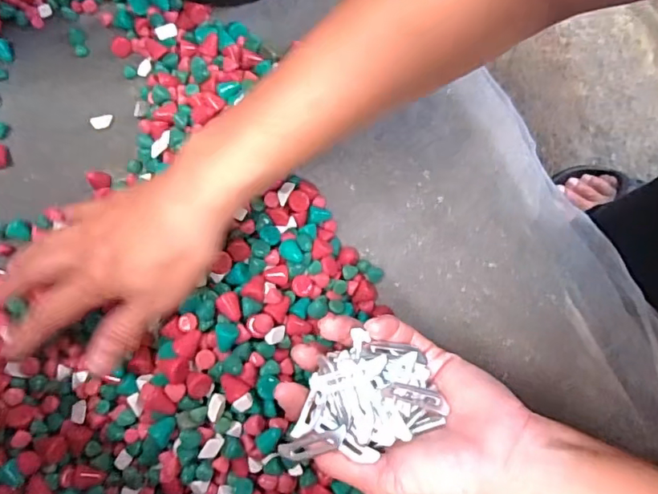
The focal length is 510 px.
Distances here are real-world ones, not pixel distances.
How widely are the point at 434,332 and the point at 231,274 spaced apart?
14.1 centimetres

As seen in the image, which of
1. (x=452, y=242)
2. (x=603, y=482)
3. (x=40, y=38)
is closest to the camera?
(x=603, y=482)

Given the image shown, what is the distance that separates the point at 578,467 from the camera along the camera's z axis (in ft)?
0.762

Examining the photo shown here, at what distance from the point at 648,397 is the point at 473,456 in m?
0.157

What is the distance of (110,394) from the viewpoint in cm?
30.5

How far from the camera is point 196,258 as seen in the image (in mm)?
257

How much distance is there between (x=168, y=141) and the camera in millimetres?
353

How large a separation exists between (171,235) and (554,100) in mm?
438

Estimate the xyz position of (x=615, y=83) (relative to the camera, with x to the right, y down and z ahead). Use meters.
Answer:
(0.300, -0.172, 0.531)

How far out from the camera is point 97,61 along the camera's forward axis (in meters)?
0.385

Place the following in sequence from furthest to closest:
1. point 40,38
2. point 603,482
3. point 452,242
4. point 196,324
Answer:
point 40,38 > point 452,242 > point 196,324 > point 603,482

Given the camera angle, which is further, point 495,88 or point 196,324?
point 495,88

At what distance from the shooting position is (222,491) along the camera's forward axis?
11.51 inches

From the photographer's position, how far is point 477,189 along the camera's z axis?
35.3 cm

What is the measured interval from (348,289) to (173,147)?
0.498 ft

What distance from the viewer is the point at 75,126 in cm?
37.2

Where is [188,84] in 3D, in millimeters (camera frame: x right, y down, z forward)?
(-101, -117, 366)

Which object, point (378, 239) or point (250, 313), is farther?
point (378, 239)

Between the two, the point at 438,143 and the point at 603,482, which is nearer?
the point at 603,482

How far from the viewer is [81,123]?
1.221 feet

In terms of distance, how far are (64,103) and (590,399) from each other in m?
0.421

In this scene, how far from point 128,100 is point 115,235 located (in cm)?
14.8

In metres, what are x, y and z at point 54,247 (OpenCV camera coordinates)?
(-0.162, 0.000, 0.301)
